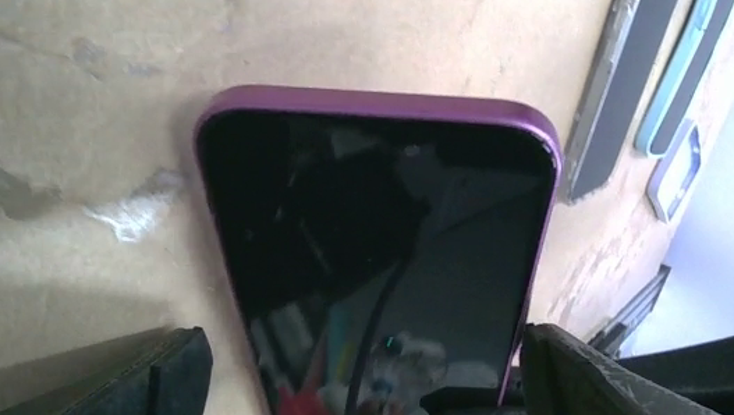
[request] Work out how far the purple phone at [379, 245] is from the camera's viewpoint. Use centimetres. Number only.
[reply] 12.7
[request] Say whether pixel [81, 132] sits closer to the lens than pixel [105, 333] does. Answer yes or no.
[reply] Yes
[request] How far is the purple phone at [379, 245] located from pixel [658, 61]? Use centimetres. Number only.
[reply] 33.2
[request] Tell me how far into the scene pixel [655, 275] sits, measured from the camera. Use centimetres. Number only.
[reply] 80.9
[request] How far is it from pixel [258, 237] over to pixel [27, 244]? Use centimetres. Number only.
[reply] 4.2
